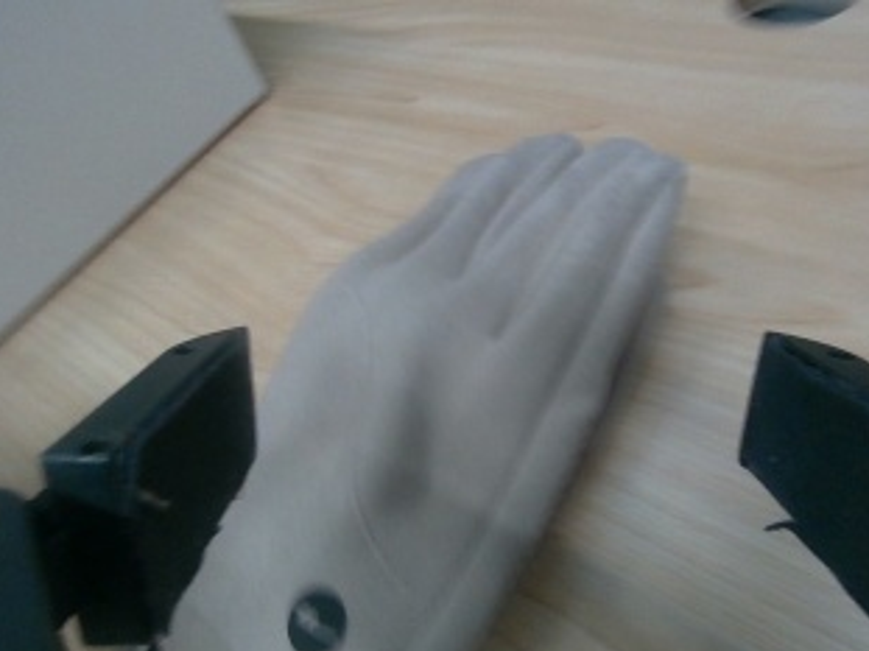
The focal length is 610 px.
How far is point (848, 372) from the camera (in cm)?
7.9
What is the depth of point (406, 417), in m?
0.167
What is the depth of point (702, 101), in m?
0.243
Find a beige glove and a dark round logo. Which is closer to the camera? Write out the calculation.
Beige glove: at (440, 384), depth ≈ 17.1 cm
Dark round logo: at (317, 621), depth ≈ 13.6 cm
Comparison: 13.6 < 17.1
Closer to the camera: dark round logo
